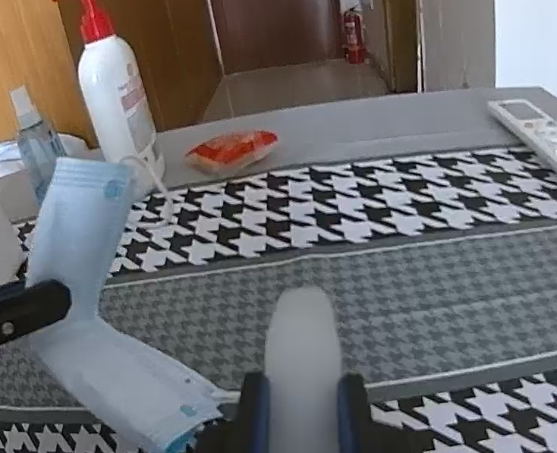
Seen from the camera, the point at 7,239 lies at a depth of 343 mm.
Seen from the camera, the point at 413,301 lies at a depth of 249 mm.
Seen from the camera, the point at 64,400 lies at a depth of 229 mm.
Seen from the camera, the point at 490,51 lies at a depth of 1229 mm.
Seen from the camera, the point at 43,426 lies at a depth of 215 mm.
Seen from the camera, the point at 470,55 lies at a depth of 1400 mm.
